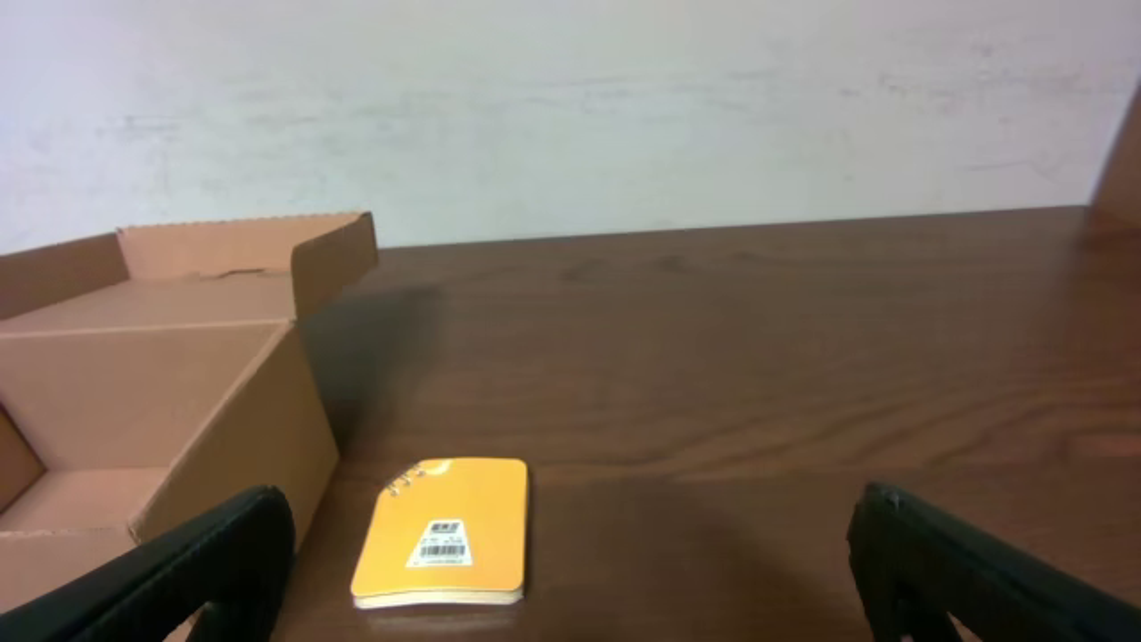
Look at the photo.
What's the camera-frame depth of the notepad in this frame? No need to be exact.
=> 28 centimetres.
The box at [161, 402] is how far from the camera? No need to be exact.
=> 33 centimetres.
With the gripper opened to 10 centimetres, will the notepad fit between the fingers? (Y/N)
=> Y.
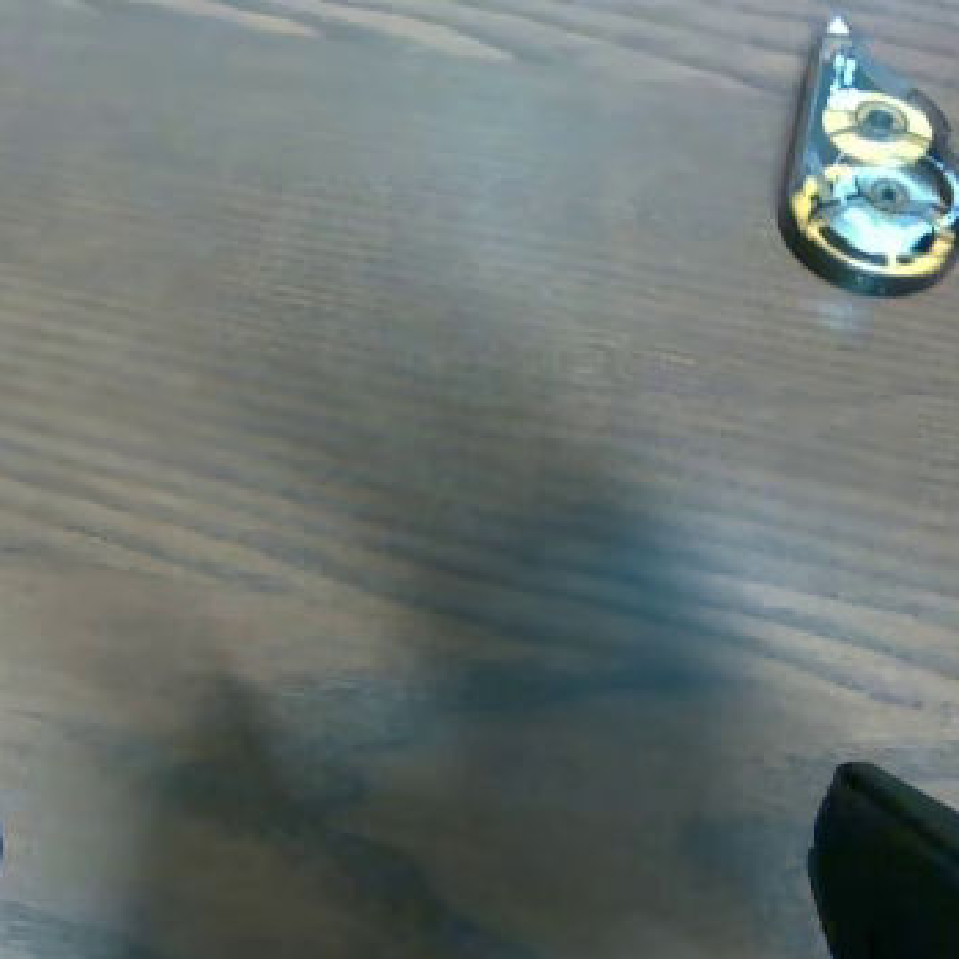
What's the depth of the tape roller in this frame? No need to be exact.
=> 22 centimetres.
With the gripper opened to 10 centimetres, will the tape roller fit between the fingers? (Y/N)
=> Y.
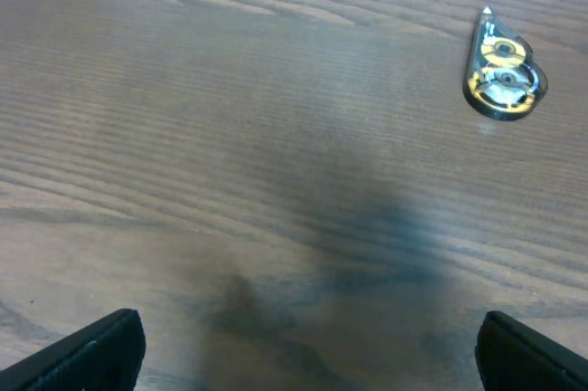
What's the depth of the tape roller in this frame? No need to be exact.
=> 23 centimetres.
